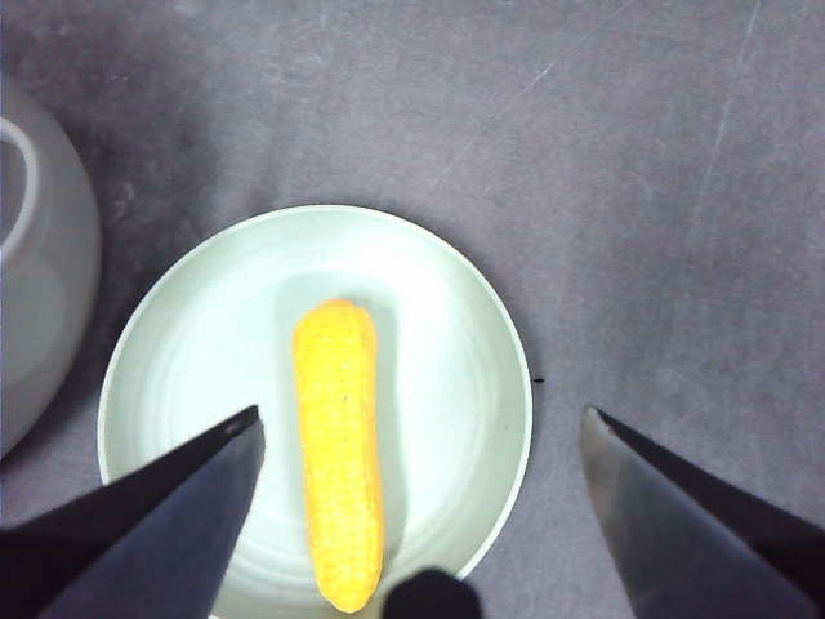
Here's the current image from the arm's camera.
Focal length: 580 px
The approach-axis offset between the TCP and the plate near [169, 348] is 0.153 meters.
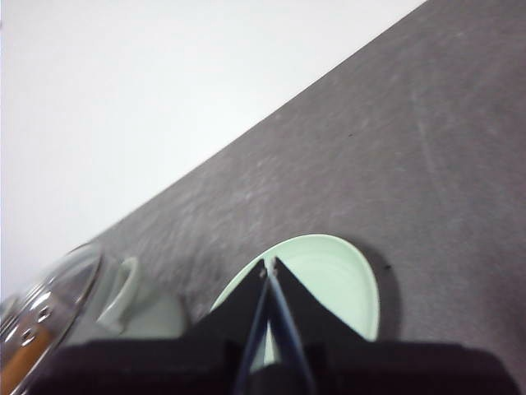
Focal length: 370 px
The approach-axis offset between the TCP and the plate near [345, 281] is 0.165 meters.
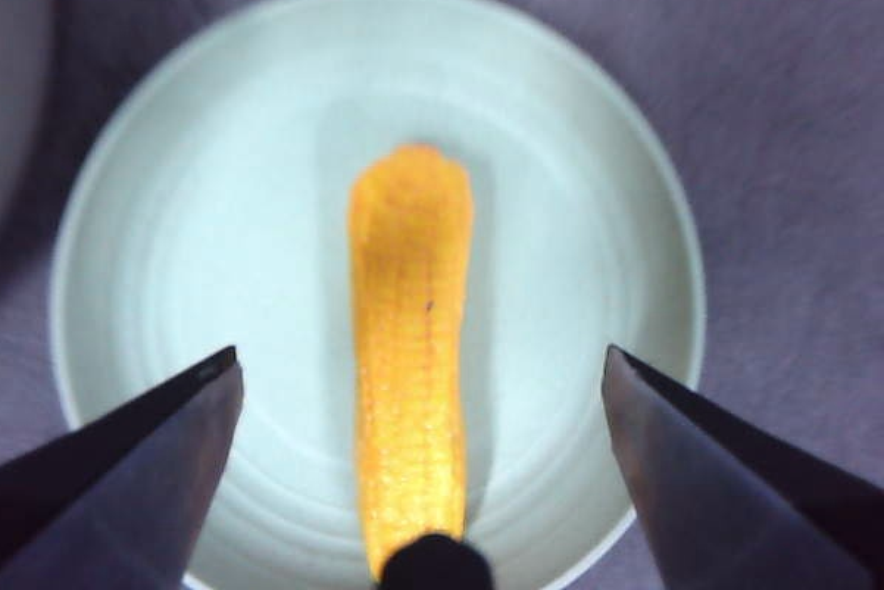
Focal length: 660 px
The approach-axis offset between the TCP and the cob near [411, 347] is 0.052 meters.
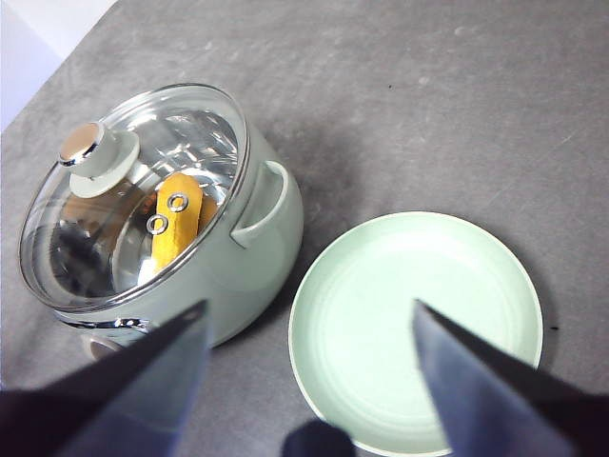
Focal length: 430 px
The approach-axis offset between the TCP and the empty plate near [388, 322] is 0.203 meters.
